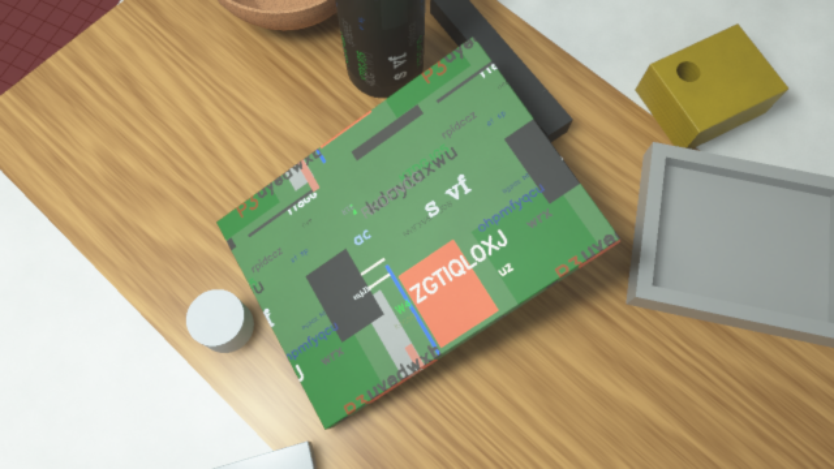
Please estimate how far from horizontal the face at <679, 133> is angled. 90°
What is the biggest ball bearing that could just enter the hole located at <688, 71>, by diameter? 15 mm
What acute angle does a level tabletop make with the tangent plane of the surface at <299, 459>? 0°
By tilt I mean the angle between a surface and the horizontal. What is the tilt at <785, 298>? 0°
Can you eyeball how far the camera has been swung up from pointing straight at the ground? 19°
